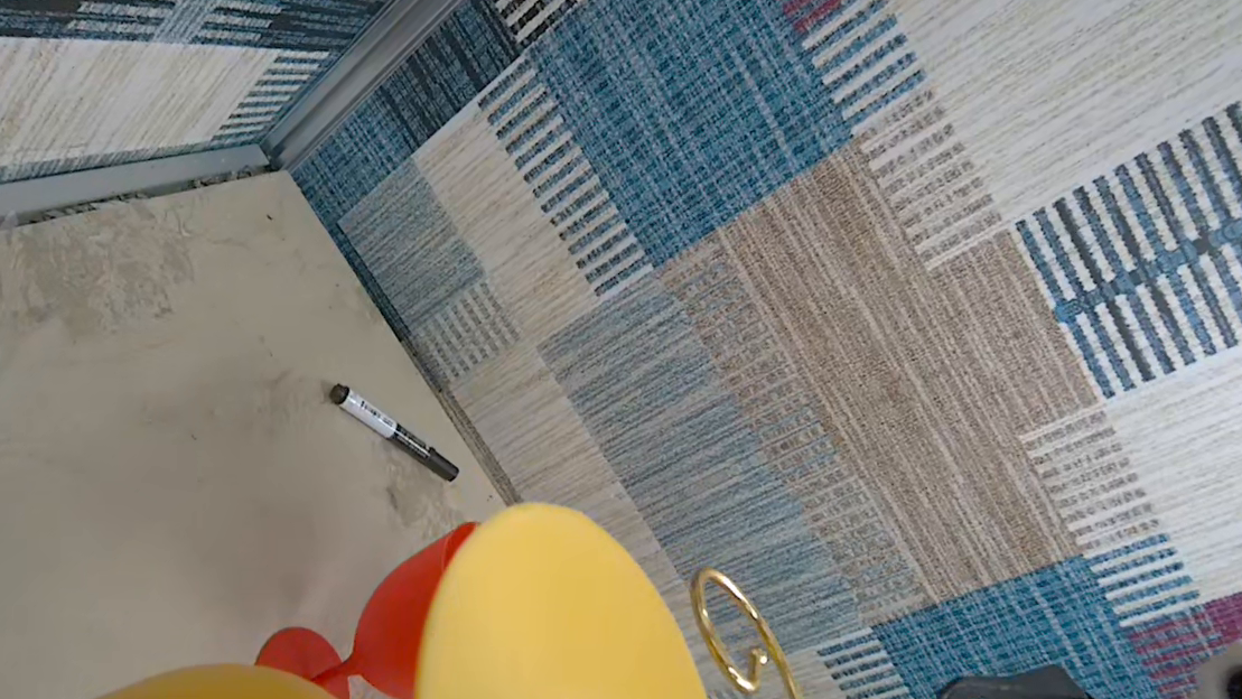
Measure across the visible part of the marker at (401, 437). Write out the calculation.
Physical size ≈ 14.2 cm
Edge pixels: (332, 388), (456, 476)
Size in the image = √((456 − 332)² + (476 − 388)²) = 152 px
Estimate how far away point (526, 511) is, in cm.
12.8
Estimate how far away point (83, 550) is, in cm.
41.8
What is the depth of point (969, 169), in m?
0.586
